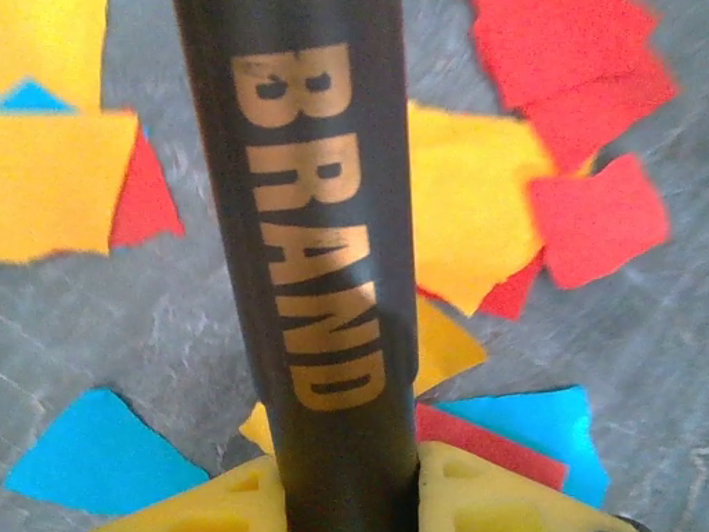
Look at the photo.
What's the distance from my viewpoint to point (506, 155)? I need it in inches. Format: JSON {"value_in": 7.1}
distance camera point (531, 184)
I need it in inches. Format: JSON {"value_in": 7.2}
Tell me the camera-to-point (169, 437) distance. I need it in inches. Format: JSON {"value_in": 6.8}
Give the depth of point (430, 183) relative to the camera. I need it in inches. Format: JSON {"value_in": 7.0}
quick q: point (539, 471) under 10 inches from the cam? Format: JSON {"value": true}
